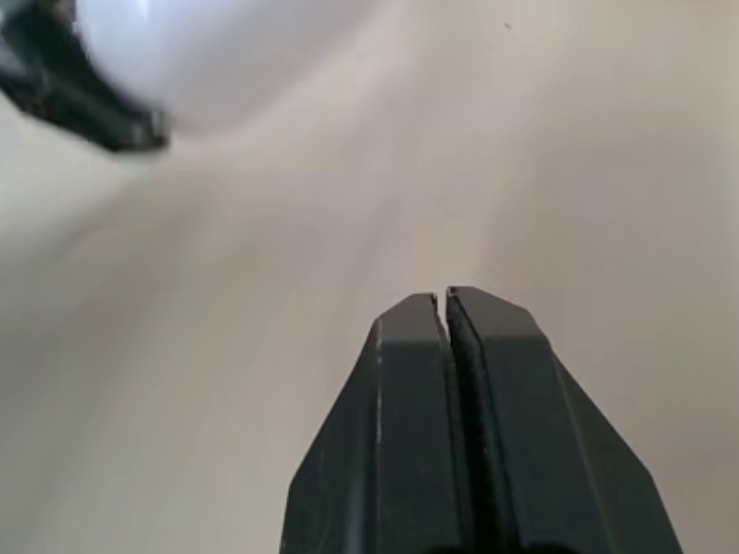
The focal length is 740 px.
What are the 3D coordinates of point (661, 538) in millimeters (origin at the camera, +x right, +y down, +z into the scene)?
(25, 22, 61)

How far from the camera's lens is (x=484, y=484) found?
0.063 meters

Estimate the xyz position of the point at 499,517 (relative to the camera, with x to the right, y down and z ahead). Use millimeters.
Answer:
(11, 20, 59)

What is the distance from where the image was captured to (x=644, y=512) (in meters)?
0.062

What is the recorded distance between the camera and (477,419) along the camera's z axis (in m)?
0.068

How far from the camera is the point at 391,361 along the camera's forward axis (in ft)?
0.239

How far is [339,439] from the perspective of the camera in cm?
6.8

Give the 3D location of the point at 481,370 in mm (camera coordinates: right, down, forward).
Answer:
(11, 9, 72)

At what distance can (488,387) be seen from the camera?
70 millimetres

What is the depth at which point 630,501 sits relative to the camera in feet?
0.203

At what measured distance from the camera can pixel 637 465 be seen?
0.215ft

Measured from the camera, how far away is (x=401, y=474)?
0.200ft
